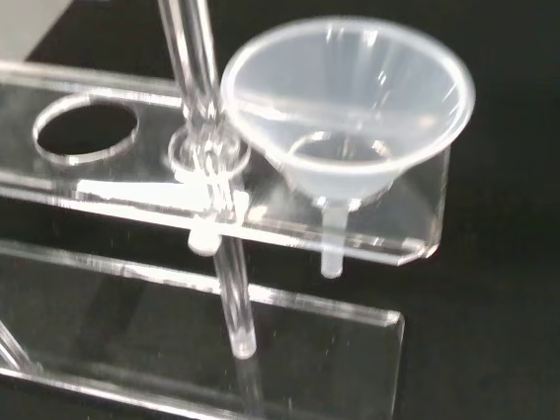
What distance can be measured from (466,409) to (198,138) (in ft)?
0.783

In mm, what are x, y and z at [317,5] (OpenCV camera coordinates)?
(43, -234, 697)

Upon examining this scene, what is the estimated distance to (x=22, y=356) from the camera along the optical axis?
0.403 metres

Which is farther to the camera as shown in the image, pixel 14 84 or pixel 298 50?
pixel 14 84

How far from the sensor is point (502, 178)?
1.641 ft

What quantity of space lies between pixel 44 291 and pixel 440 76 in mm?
329

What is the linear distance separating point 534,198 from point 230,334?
0.272 meters

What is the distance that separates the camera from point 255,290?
16.91 inches

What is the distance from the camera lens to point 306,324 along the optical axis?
0.409 metres

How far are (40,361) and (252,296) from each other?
5.69 inches

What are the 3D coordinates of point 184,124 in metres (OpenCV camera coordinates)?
(-0.042, -0.038, 0.269)

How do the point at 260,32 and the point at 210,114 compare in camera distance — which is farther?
the point at 260,32

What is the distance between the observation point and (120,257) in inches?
17.94

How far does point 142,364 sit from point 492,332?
232 millimetres

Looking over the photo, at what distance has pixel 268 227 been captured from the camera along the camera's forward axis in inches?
9.39

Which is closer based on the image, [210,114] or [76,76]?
[210,114]

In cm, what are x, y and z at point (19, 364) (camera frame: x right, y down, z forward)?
(-17.1, 10.1, 39.9)

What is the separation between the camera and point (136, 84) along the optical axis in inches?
11.15

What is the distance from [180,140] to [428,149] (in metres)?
0.112

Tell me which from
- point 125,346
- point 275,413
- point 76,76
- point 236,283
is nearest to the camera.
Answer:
point 76,76

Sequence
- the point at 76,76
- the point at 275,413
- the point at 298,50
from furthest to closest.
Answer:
the point at 275,413 → the point at 76,76 → the point at 298,50

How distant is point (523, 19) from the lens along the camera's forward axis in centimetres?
66.2

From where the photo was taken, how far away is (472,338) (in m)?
0.400
